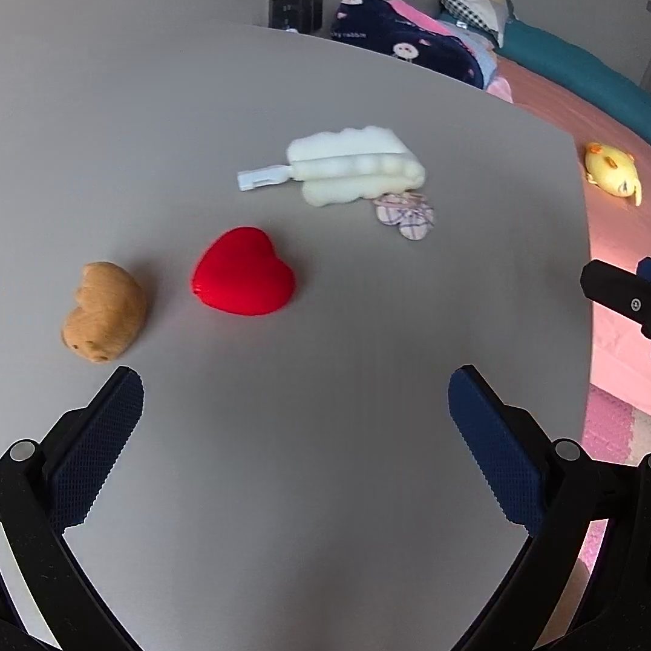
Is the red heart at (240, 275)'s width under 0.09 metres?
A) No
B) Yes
B) Yes
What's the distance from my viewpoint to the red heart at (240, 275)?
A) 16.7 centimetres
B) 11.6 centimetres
A) 16.7 centimetres
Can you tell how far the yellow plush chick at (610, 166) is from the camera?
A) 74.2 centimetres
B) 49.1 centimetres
A) 74.2 centimetres
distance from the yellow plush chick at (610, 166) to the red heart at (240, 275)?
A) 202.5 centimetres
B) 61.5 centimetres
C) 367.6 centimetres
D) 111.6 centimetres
D) 111.6 centimetres
